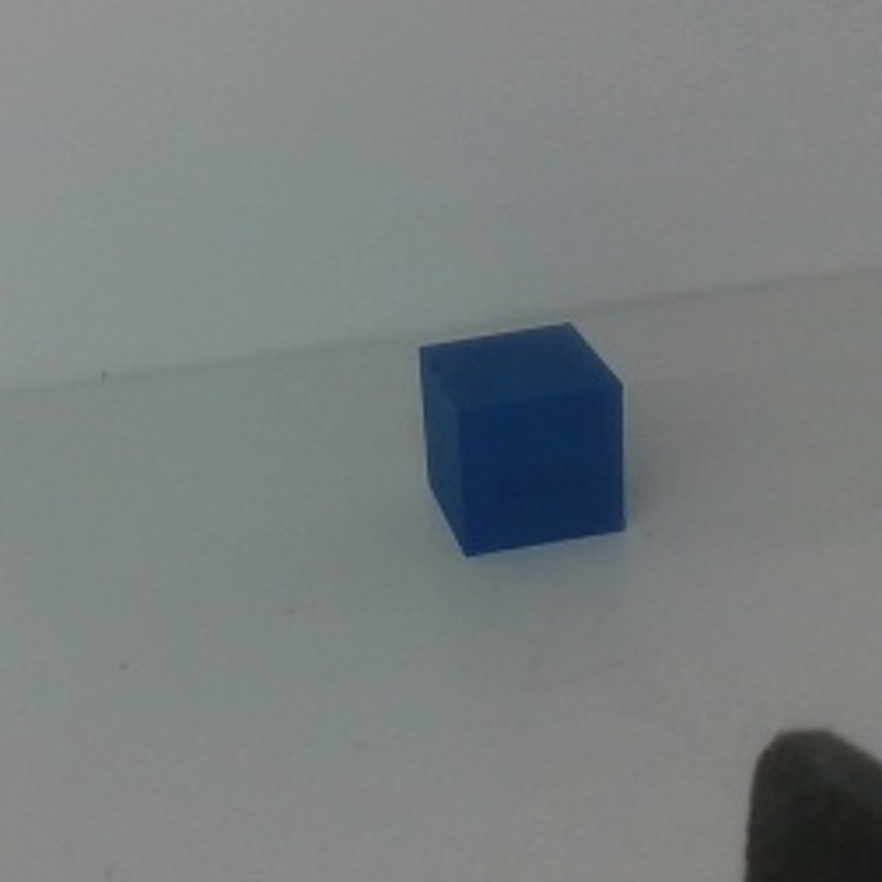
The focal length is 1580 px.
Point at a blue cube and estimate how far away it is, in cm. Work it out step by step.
Position in the image: (519, 390)
Edge pixels: (509, 333), (542, 540)
Size in the image = sqrt((542 - 509)^2 + (540 - 333)^2) = 210 px
Real size ≈ 6.7 cm
Depth = focal length * real size / size in the image = 1580 * 6.7 / 210 = 50.4 cm
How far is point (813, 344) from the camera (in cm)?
59.5
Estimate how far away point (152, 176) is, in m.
0.622
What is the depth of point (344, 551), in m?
0.510
